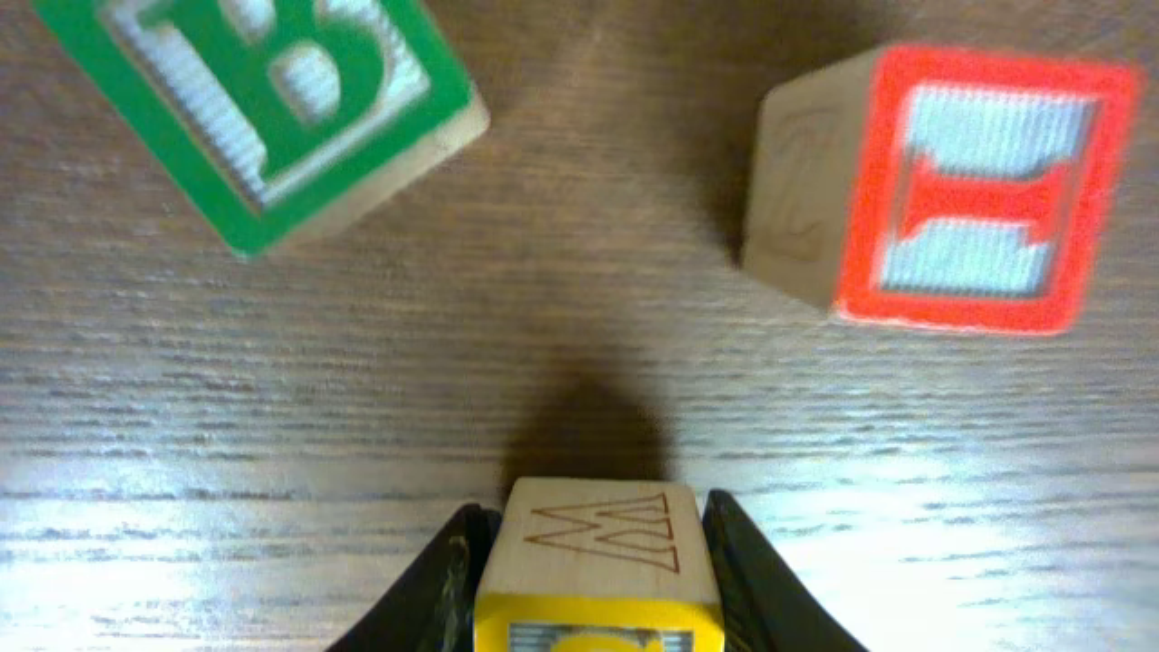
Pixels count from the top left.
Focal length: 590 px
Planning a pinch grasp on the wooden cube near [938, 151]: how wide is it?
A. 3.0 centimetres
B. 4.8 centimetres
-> A
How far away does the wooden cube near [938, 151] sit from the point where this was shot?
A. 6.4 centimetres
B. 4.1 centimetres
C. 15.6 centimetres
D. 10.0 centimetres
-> A
